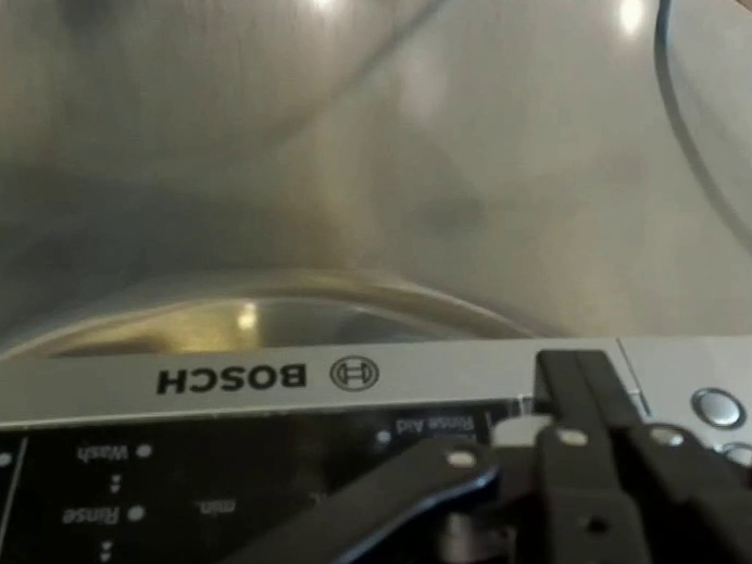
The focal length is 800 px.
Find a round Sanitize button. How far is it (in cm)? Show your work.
Pixel: (717, 408)
Edge pixels: (693, 393), (742, 423)
Size in the image = √((742 - 693)² + (423 - 393)²) = 57 px
True size ≈ 1.3 cm
Depth = focal length · true size / size in the image = 800 · 1.3 / 57 = 18.2 cm
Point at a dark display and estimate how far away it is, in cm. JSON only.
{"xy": [223, 511], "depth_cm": 16.6}
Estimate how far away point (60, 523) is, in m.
0.160
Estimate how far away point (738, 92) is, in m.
0.398
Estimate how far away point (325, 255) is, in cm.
26.3
